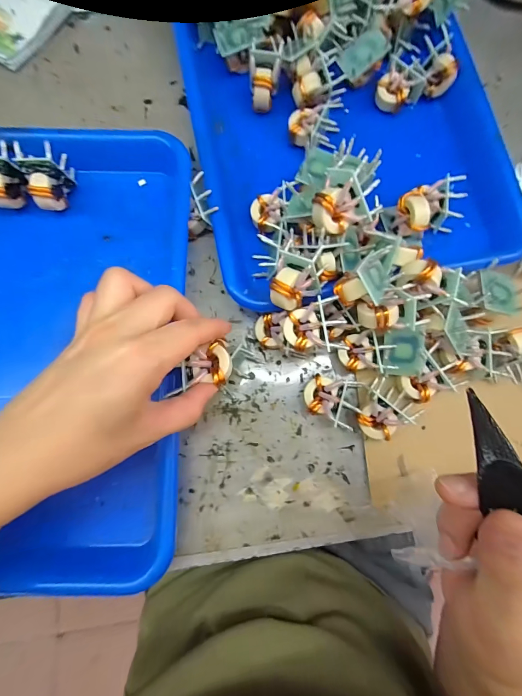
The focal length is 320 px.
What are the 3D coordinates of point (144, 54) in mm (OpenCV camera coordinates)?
(-109, -275, 300)

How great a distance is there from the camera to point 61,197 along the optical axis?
25.8 cm

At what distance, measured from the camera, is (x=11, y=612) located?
0.848 meters

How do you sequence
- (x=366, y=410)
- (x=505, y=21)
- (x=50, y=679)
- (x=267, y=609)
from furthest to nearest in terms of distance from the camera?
(x=50, y=679) → (x=505, y=21) → (x=267, y=609) → (x=366, y=410)

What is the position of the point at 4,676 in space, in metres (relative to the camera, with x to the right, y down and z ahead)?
(-0.647, 0.828, 0.805)

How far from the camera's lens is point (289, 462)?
249 mm

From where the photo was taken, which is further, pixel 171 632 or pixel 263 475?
pixel 171 632

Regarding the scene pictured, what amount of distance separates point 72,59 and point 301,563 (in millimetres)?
527

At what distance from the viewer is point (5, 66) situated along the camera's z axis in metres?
0.286

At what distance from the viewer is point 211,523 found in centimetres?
24.1

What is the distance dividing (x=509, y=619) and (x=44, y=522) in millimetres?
262

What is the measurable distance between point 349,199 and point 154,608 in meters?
0.424

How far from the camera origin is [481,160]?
10.72 inches

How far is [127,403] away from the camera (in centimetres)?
14.4

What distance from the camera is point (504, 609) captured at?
12.6 cm

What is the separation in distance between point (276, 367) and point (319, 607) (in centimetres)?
22.3

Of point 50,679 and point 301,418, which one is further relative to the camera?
point 50,679

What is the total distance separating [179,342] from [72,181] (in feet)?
0.659

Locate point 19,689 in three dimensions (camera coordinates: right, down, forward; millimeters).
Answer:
(-614, 870, 815)

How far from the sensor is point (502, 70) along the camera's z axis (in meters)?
0.317

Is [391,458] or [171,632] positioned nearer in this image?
[391,458]

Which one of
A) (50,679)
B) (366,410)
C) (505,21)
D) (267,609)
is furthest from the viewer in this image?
(50,679)

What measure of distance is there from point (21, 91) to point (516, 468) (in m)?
0.451
